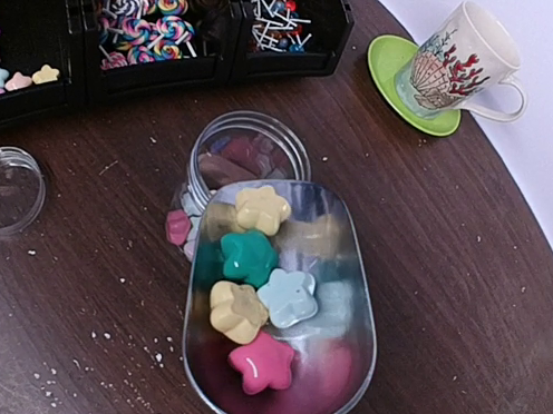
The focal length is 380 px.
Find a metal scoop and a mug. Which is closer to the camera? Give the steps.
Metal scoop: pixel (333, 344), depth: about 12.0 cm
Mug: pixel (469, 55), depth: about 31.0 cm
Comparison: 12.0 < 31.0
Answer: metal scoop
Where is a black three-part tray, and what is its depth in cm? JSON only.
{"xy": [46, 20], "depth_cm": 24.1}
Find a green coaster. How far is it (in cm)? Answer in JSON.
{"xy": [390, 51], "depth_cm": 42.8}
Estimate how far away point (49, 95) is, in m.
0.23
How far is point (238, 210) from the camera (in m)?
0.15
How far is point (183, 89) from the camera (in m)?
0.30
